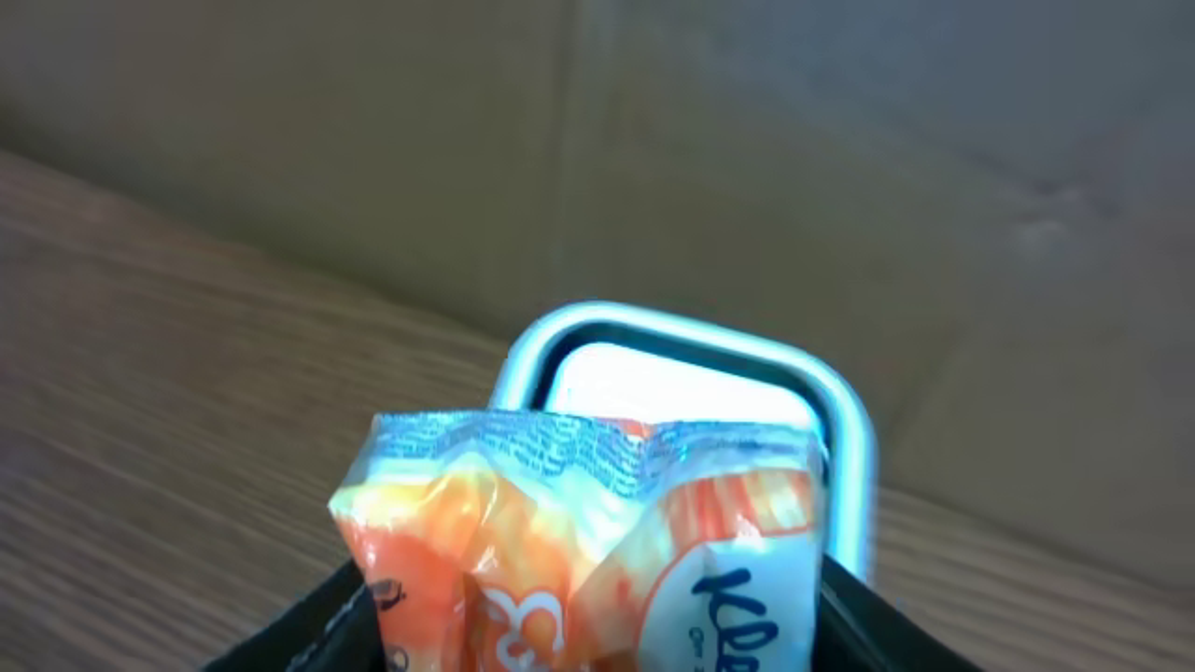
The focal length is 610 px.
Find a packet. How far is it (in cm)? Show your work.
Location: (574, 542)
Edge pixels: (348, 541), (820, 541)
Apparent size = 820 − 348 = 472 px
Real size ≈ 5.2 cm
Depth = focal length × real size / apparent size = 610 × 5.2 / 472 = 6.7 cm
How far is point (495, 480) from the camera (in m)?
0.07
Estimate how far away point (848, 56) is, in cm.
16.6
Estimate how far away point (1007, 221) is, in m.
0.18
